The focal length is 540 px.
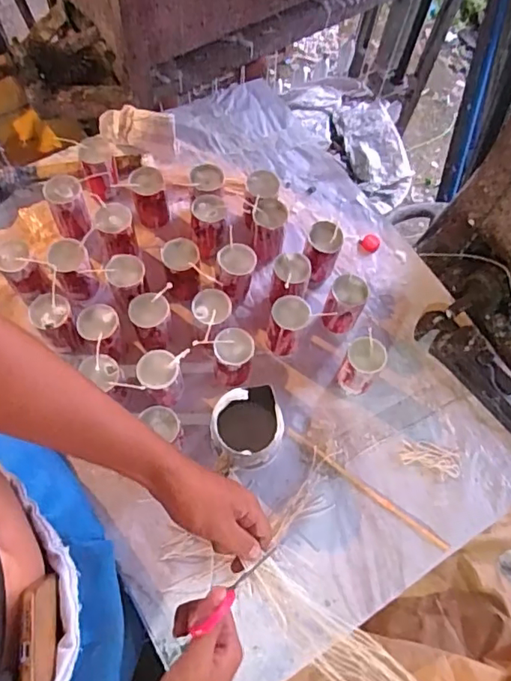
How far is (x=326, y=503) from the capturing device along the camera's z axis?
0.696m

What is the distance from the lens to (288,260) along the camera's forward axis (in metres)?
0.724

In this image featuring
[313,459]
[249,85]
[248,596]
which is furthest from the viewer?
[249,85]

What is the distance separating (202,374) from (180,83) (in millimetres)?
527

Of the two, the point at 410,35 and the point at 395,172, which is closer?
the point at 395,172

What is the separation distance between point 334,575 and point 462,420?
275 mm

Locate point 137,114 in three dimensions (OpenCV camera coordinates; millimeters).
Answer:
(-186, -357, 844)

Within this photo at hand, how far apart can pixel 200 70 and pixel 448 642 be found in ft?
3.253

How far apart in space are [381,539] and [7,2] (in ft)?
6.676

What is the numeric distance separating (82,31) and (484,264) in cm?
74.9

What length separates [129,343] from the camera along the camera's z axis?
76.8cm

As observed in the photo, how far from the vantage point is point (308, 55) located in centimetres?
190.9

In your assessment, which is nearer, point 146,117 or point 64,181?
point 64,181

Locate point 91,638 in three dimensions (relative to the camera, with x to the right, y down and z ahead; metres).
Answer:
(-0.147, 0.267, 0.480)

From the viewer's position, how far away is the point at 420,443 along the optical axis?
0.731 metres

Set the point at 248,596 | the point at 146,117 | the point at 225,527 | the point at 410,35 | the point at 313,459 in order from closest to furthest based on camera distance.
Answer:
the point at 225,527, the point at 248,596, the point at 313,459, the point at 146,117, the point at 410,35

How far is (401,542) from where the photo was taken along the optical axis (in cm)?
68.0

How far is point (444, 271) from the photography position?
0.820m

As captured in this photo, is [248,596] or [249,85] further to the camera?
[249,85]

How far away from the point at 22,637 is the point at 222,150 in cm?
76.1

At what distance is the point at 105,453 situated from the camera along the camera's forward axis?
0.454 meters

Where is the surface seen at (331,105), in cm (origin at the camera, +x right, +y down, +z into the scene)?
(15.8, -48.9, 111.2)

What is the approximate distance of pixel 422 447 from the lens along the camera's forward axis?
72.8 cm
